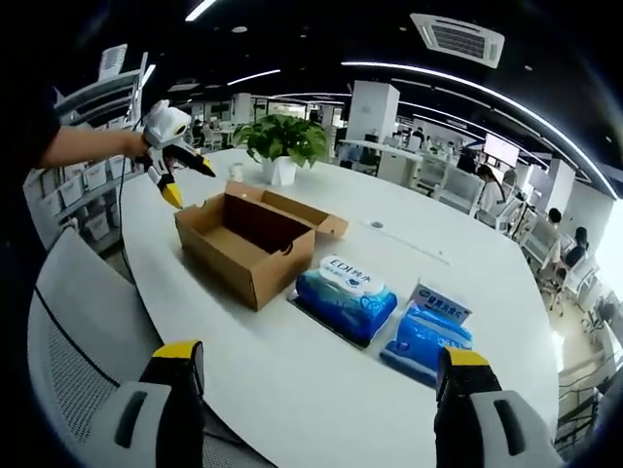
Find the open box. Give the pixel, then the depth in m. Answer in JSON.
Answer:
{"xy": [248, 234], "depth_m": 0.472}

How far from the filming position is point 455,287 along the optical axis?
0.410m

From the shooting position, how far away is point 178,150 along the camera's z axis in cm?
29.1

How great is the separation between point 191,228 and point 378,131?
564.3cm

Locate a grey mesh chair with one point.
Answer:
[83, 341]

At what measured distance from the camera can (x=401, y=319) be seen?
0.267 m

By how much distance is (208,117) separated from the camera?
15.685ft

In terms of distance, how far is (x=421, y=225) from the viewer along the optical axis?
65.9 cm

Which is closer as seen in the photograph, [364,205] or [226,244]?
[226,244]

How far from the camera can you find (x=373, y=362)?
261 millimetres

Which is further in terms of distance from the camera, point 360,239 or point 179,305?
point 360,239

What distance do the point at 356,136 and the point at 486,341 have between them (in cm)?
581.8

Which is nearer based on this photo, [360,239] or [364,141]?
[360,239]

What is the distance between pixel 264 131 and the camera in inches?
25.77

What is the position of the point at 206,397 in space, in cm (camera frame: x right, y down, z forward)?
(-14.7, 18.5, 18.3)

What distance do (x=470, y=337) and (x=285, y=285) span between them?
0.321 m

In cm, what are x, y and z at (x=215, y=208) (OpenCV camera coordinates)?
(-27.2, -11.1, 46.7)

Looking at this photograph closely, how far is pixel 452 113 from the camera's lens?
4.204 metres

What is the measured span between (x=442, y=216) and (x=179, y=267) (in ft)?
3.079
